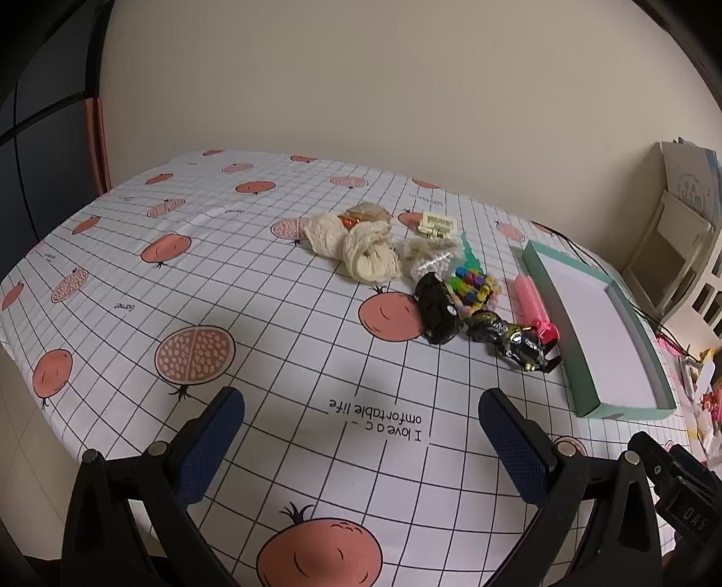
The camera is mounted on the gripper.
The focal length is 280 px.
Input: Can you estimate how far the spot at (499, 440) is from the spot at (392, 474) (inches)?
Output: 3.7
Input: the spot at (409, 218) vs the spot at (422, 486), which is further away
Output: spot at (409, 218)
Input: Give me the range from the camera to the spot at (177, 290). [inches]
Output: 9.3
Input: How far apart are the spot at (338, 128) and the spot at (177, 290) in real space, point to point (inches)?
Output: 21.4
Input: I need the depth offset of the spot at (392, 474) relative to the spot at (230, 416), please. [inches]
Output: 2.6
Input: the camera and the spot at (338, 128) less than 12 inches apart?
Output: no
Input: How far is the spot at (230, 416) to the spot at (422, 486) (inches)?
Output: 5.1
